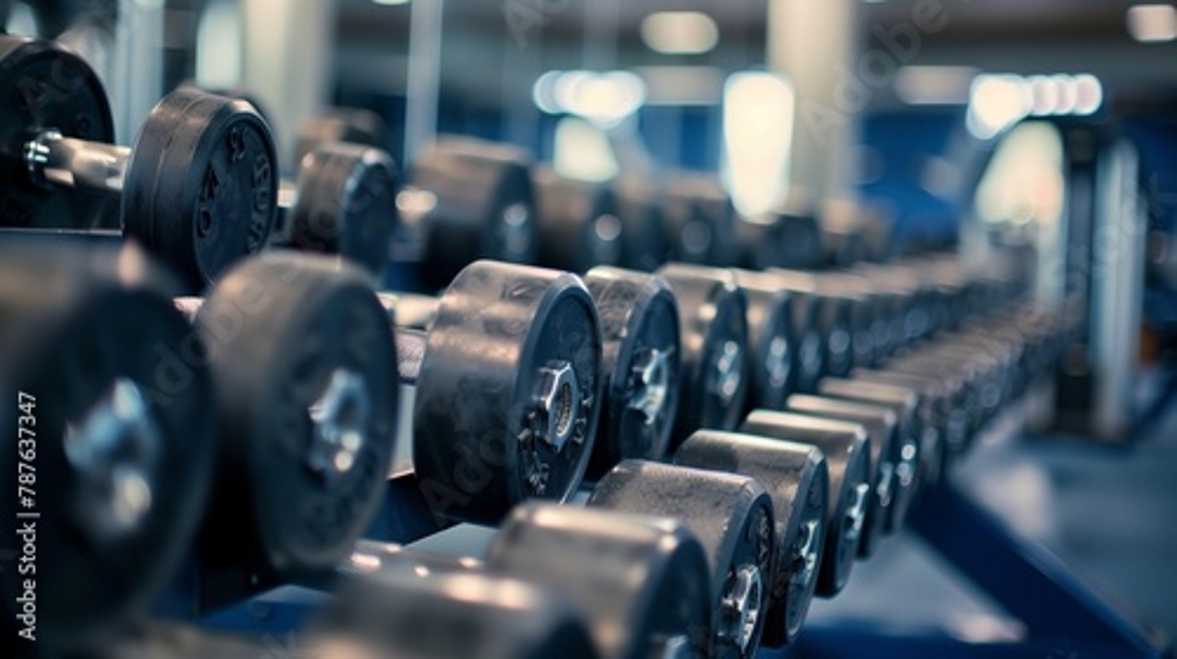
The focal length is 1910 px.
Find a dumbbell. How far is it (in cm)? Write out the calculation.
Position in the image: (295, 417)
Endpoints: (281, 577), (304, 257)
Size in pixels = √((304 − 281)² + (577 − 257)²) = 321 px
Physical size ≈ 16.0 cm
Depth = focal length × physical size ÷ size in pixels = 1910 × 16.0 ÷ 321 = 95.2 cm
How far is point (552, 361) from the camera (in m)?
1.186
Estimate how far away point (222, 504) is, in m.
0.926
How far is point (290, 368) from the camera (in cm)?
93.3
